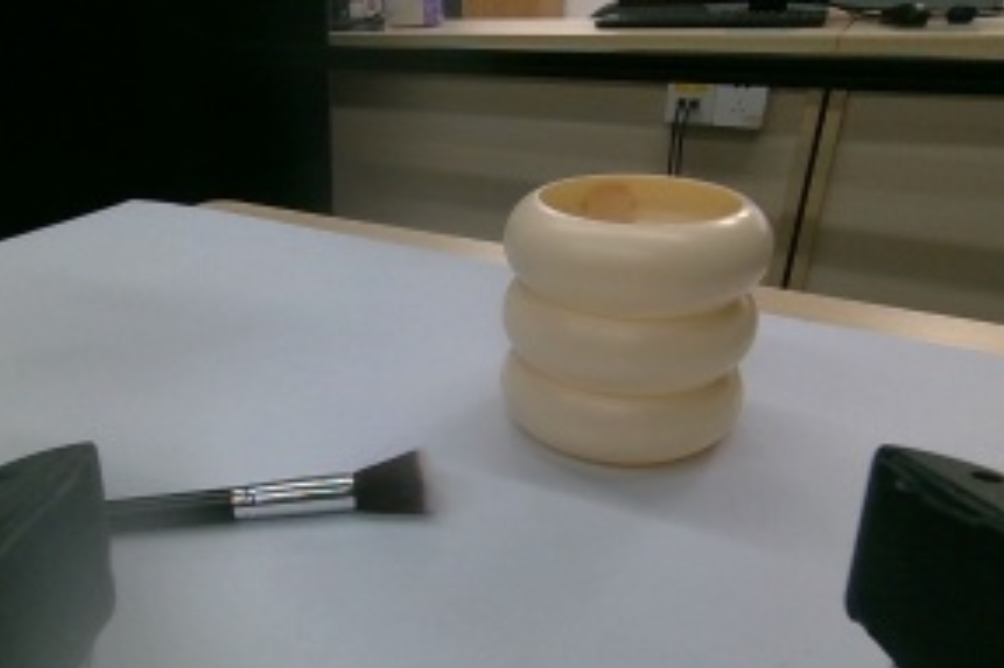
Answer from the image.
the cream ribbed holder span across (millimetres): 97
